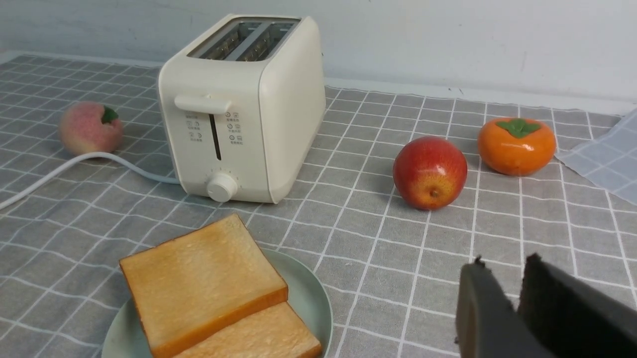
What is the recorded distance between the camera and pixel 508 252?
45.7cm

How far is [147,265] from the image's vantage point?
0.406 meters

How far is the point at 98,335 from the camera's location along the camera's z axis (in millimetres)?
397

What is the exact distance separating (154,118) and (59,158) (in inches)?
5.87

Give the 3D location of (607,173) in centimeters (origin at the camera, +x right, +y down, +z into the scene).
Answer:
(34.1, -1.6, 55.4)

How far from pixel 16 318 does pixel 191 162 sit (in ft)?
0.710

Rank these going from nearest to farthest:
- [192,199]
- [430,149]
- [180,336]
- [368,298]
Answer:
[180,336]
[368,298]
[430,149]
[192,199]

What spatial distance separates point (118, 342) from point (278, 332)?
0.443 feet

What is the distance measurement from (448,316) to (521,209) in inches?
7.14

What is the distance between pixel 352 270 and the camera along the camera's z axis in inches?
17.57

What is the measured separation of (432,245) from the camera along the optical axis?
469 millimetres

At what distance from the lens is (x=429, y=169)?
47.4 centimetres

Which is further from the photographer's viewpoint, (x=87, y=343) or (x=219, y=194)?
(x=219, y=194)

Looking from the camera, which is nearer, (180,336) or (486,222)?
(180,336)

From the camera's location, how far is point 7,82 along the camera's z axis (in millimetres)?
892

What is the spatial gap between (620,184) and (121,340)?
0.558m

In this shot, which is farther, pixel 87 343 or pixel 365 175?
pixel 365 175

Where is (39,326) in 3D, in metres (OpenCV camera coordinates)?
(-0.260, 0.126, 0.407)

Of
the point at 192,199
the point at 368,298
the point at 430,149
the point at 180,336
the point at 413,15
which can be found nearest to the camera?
the point at 180,336

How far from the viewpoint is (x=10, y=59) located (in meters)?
1.004

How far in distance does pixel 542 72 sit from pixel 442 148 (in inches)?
13.57

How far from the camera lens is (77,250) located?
1.598 feet

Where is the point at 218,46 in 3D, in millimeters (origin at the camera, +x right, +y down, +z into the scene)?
(-124, -160, 515)
